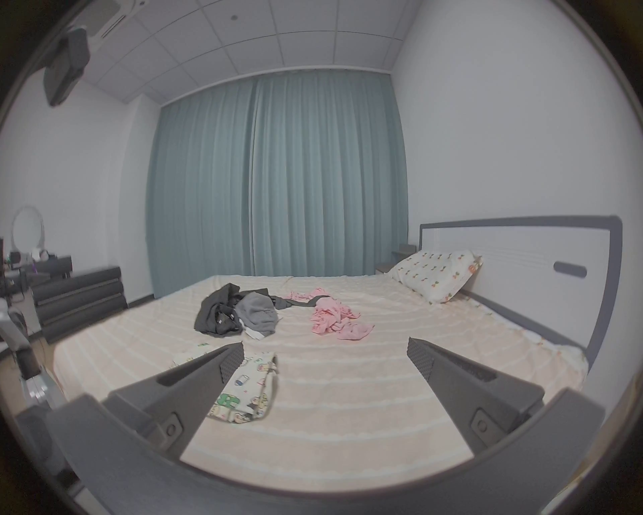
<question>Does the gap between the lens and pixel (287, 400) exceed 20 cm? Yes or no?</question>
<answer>yes</answer>
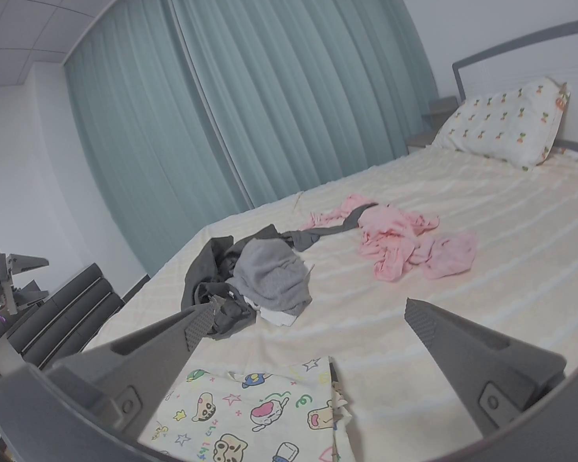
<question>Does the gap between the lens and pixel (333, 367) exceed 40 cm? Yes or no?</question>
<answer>no</answer>
